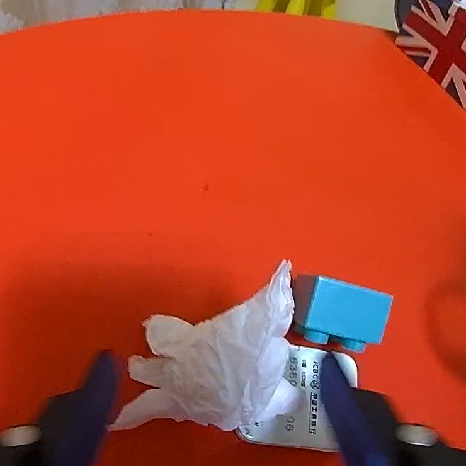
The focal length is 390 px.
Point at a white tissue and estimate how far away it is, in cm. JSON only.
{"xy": [219, 369], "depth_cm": 10.7}
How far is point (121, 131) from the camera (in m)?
0.208
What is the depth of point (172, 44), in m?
0.277
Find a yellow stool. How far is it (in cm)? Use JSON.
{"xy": [310, 0], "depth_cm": 117.9}
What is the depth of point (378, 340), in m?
0.133
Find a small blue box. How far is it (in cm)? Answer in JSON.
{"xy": [338, 310], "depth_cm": 13.2}
